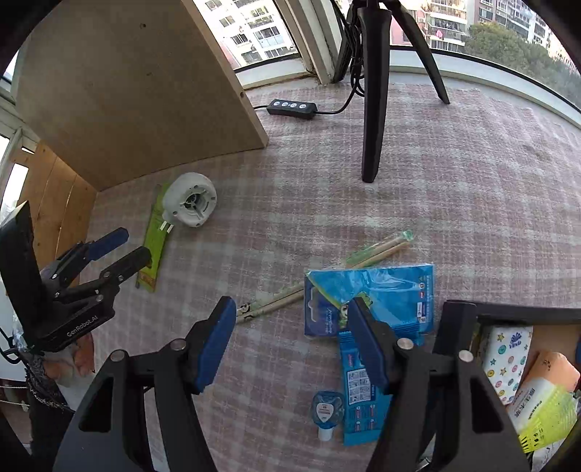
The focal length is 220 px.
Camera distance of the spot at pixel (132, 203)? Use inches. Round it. 14 inches
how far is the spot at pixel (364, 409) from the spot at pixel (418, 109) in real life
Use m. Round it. 0.32 meters
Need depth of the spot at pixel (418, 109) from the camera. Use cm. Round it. 20 centimeters
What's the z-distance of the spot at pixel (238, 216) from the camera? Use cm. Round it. 24 centimeters
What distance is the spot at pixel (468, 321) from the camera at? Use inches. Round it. 4 inches
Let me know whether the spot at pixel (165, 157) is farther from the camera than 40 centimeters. No
